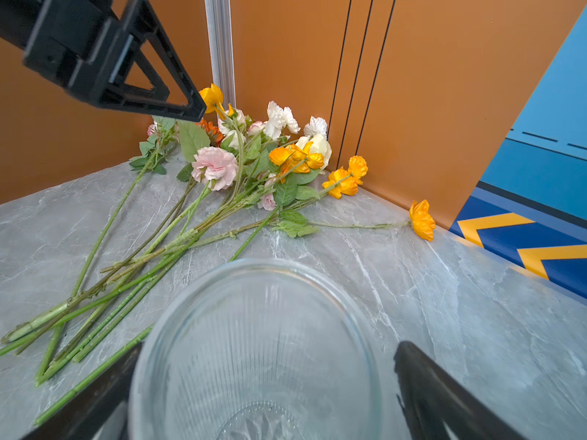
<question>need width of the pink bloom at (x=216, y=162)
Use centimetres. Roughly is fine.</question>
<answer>My estimate is 7 cm.</answer>
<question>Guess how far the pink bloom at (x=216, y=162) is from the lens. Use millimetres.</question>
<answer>About 403 mm.</answer>
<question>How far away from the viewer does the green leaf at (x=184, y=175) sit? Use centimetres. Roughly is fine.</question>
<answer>50 cm.</answer>
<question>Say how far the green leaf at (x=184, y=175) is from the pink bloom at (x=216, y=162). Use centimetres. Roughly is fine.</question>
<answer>Estimated: 13 cm.</answer>
